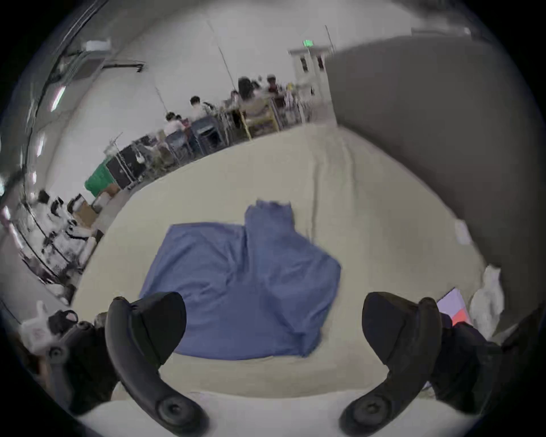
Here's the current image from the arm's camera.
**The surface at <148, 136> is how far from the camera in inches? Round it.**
177 inches

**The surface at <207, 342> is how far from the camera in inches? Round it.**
10 inches

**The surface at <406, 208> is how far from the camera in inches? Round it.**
14 inches

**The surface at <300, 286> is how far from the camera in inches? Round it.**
12 inches

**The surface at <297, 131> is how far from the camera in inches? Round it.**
40 inches

